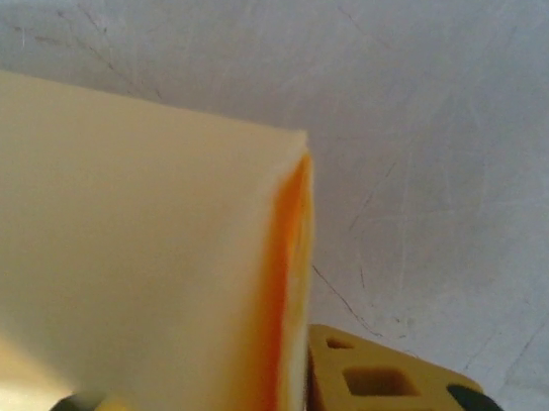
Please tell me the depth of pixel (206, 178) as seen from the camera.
4 inches
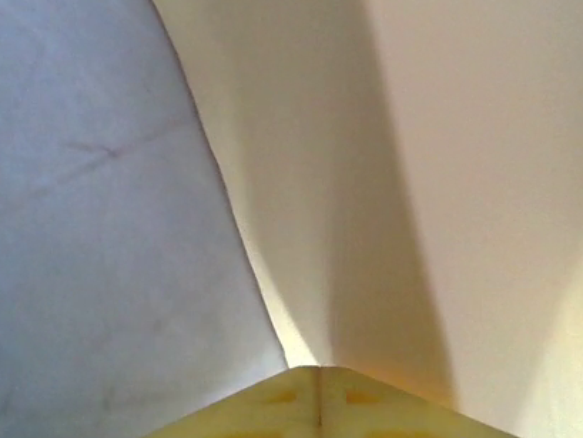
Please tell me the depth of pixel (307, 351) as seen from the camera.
4 inches
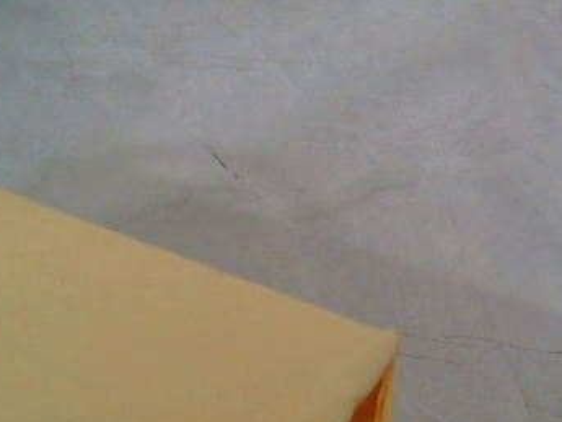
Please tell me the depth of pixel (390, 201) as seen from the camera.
8 inches
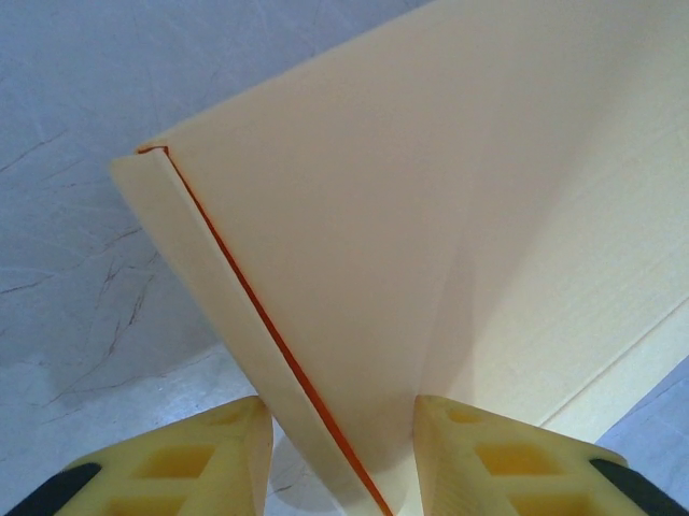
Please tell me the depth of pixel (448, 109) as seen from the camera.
3 inches
